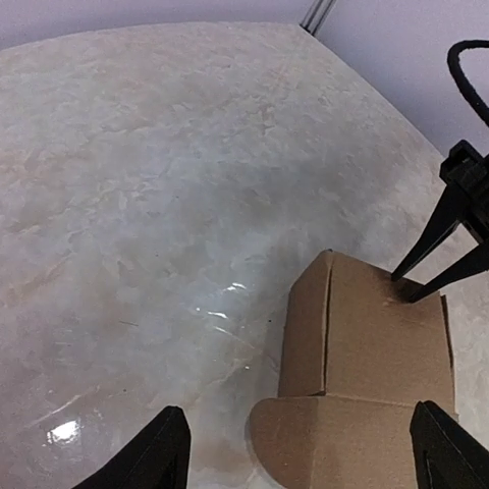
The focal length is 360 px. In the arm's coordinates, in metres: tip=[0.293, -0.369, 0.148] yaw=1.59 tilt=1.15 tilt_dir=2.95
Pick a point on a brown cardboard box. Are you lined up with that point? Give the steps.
Brown cardboard box: at (367, 354)
Going straight down, the gripper lands at: (202, 449)
Gap right in the image ~ 0.083 m
Gap up in the image ~ 0.056 m
Image right, in the arm's axes = (cos(yaw), sin(yaw)) = (cos(1.59), sin(1.59)) = (-0.019, 1.000)
Image up, in the arm's axes = (-sin(yaw), cos(yaw)) = (-1.000, -0.019)
Move = gap right * image right + gap up * image up = 0.083 * (-0.019, 1.000) + 0.056 * (-1.000, -0.019) = (-0.058, 0.082) m
Goal = tip + move = (0.293, -0.369) + (-0.058, 0.082) = (0.235, -0.287) m
Distance to move = sqrt((-0.058)**2 + 0.082**2) = 0.100 m
Lined up (within 0.02 m)? 0.100 >= 0.02, so no
